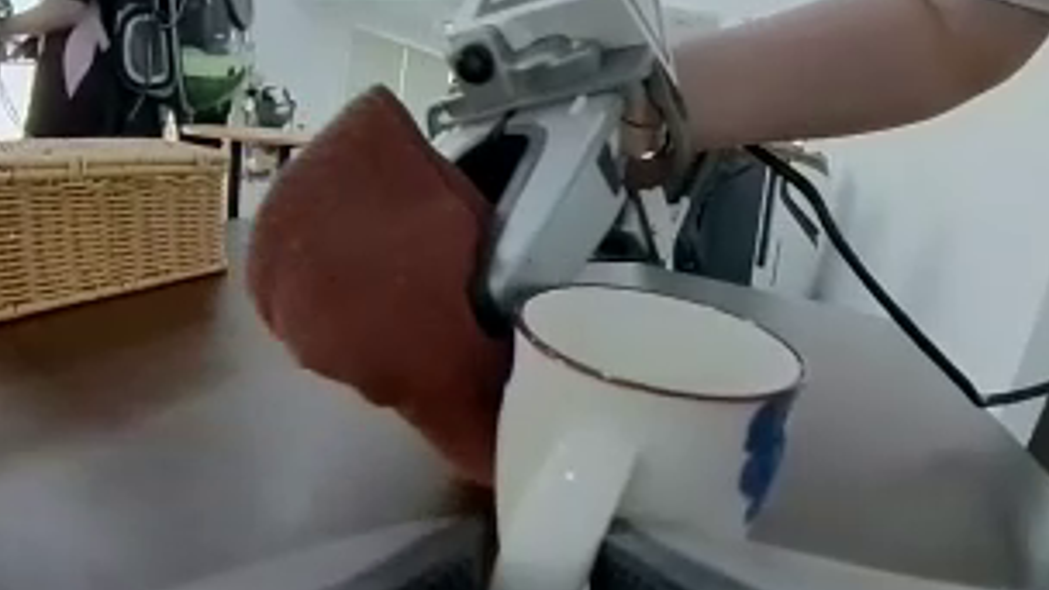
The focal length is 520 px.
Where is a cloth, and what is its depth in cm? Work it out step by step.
Location: (367, 243)
Opposite edges: (334, 378), (487, 224)
Span in the image = √((487 − 334)² + (378 − 224)²) = 217 px
Physical span ≈ 6.3 cm
Distance from the camera = focal length × physical span ÷ span in the image = 520 × 6.3 ÷ 217 = 15.1 cm
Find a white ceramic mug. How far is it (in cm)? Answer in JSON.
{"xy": [643, 401], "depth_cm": 10.8}
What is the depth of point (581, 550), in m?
0.098
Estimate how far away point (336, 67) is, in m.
6.785
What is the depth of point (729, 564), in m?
0.080
